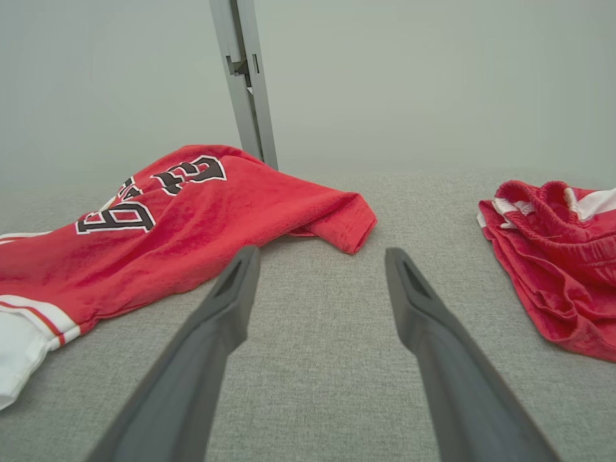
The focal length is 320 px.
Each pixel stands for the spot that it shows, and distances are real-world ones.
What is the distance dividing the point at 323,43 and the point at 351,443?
66.9cm

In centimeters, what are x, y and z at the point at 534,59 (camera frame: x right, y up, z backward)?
(45.0, 34.1, -61.1)

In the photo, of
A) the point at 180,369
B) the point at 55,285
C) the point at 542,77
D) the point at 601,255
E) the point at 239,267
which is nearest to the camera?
the point at 180,369

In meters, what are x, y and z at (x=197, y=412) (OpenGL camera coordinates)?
(-0.021, -0.035, -0.061)

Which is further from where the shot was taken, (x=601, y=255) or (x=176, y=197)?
(x=176, y=197)

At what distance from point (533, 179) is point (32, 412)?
0.532 meters

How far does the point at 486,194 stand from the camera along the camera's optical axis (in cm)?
35.8

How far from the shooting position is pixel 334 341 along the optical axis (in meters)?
0.211

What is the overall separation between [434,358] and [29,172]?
3.538 feet

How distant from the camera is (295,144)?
74.0 cm

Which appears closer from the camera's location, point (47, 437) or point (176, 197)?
point (47, 437)

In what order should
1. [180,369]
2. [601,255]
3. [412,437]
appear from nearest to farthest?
[180,369] → [412,437] → [601,255]

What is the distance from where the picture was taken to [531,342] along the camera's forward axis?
0.198 metres

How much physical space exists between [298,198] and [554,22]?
0.657m

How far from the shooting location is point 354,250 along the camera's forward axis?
0.901 feet

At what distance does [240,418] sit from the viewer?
0.179m

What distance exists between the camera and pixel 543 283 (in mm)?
226

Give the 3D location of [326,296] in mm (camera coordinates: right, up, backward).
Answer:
(14, -50, -242)

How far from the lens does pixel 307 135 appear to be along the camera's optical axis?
0.727m

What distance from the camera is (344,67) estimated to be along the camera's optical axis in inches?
25.40

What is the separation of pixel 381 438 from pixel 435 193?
276 millimetres

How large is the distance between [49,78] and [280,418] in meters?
0.872

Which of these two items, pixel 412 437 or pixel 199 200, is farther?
pixel 199 200
